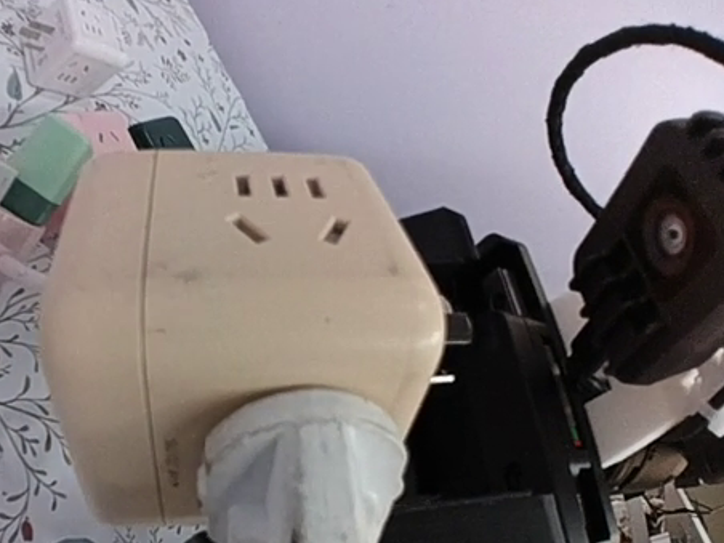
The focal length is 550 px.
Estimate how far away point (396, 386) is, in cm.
7.9
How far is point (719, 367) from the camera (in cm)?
9.5
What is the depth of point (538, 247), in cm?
68.6
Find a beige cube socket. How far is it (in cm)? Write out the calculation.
Location: (245, 306)
Opposite edges: (41, 342), (445, 327)
Size in pixels = √((445 − 41)² + (342 − 327)²) = 404 px
Actual size ≈ 5.7 cm
Depth = focal length × actual size ÷ size in pixels = 550 × 5.7 ÷ 404 = 7.8 cm
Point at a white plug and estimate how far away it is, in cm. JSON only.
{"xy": [300, 497], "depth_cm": 7.0}
